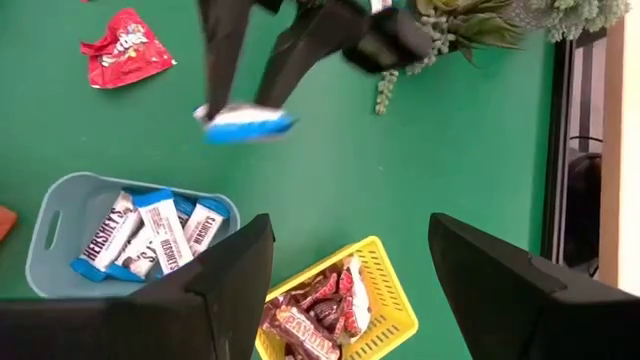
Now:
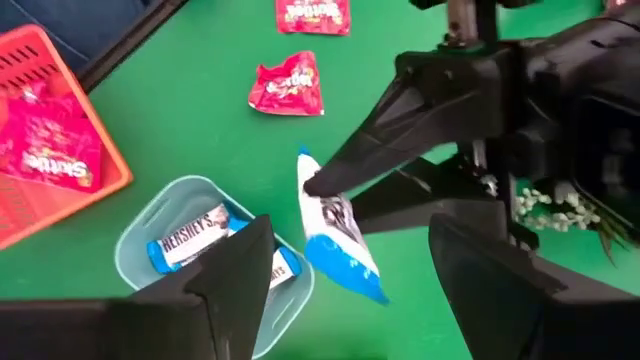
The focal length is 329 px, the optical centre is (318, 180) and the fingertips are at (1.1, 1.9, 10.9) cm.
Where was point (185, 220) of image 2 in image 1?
[96, 224]
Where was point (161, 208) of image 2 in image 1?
[57, 224]
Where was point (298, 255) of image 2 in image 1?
[216, 197]
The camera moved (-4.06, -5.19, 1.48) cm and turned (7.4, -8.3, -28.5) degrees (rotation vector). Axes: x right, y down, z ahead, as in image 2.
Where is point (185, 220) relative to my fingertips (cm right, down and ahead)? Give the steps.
In image 1: (96, 224)
Lens distortion: small
Without the rotation = (96, 224) rotated by (-7.4, 8.3, 28.5) degrees = (153, 168)
Disparity in y = 168 − 220 = -52 px
Pixels from centre = 168 − 180 = -12 px
Depth = (focal length × move down − pixels from centre × move ahead) ÷ disparity = (329 × (-5.19) − (-12) × 1.48) ÷ (-52) = (-1707.51 − (-17.76)) ÷ (-52) = -1689.75 ÷ (-52) = 32.5 cm
Right of the camera ≈ -13.3 cm
Down from the camera ≈ 4.0 cm
Offset = (right, down, depth) − fingertips = (-13.3, 4.0, 32.5) − (1.1, 1.9, 10.9) = (-14.4, 2.1, 21.6) cm
Between the fingers? no
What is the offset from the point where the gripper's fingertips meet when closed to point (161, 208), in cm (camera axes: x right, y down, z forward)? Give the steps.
In image 1: (57, 224)
Lens distortion: small
Without the rotation = (57, 224) rotated by (-7.4, 8.3, 28.5) degrees = (125, 152)
Disparity in y = 152 − 208 = -56 px
Pixels from centre = 152 − 180 = -28 px
Depth = (focal length × move down − pixels from centre × move ahead) ÷ disparity = (329 × (-5.19) − (-28) × 1.48) ÷ (-56) = (-1707.51 − (-41.44)) ÷ (-56) = -1666.07 ÷ (-56) = 29.8 cm
Right of the camera ≈ -14.4 cm
Down from the camera ≈ 2.5 cm
Offset = (right, down, depth) − fingertips = (-14.4, 2.5, 29.8) − (1.1, 1.9, 10.9) = (-15.5, 0.6, 18.9) cm
Between the fingers? no
